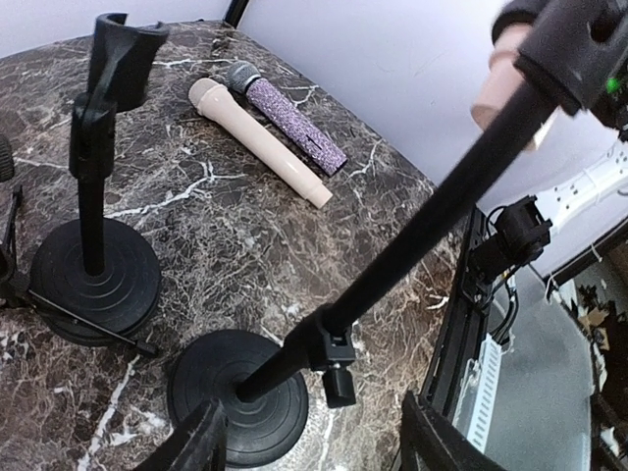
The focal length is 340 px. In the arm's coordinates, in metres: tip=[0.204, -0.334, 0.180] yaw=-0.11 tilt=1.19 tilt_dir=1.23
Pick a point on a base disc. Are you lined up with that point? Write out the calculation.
Base disc: pixel (265, 427)
Going straight down, the gripper lands at: (202, 445)
Gap right in the image: about 0.043 m
Gap up in the image: about 0.018 m
Image right, in the arm's axes = (cos(yaw), sin(yaw)) = (cos(-0.11), sin(-0.11)) = (0.994, -0.110)
Image up, in the arm's axes = (-sin(yaw), cos(yaw)) = (0.110, 0.994)
Move = gap right * image right + gap up * image up = 0.043 * (0.994, -0.110) + 0.018 * (0.110, 0.994) = (0.045, 0.013) m
Target = tip + move = (0.204, -0.334) + (0.045, 0.013) = (0.249, -0.321) m
Distance to move = sqrt(0.045^2 + 0.013^2) = 0.047 m
Lined up (within 0.02 m)? 0.047 >= 0.02, so no
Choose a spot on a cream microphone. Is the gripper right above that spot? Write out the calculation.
Cream microphone: pixel (212, 100)
Going straight down, the gripper lands at: (202, 445)
Gap right in the image: about -0.068 m (as if seen from straight overhead; perspective puts the point's pixel right of the landing spot)
Gap up in the image: about 0.366 m
Image right, in the arm's axes = (cos(yaw), sin(yaw)) = (cos(-0.11), sin(-0.11)) = (0.994, -0.110)
Image up, in the arm's axes = (-sin(yaw), cos(yaw)) = (0.110, 0.994)
Move = gap right * image right + gap up * image up = -0.068 * (0.994, -0.110) + 0.366 * (0.110, 0.994) = (-0.027, 0.371) m
Target = tip + move = (0.204, -0.334) + (-0.027, 0.371) = (0.177, 0.037) m
Distance to move = sqrt((-0.027)^2 + 0.371^2) = 0.372 m
Lined up (within 0.02 m)? 0.372 >= 0.02, so no
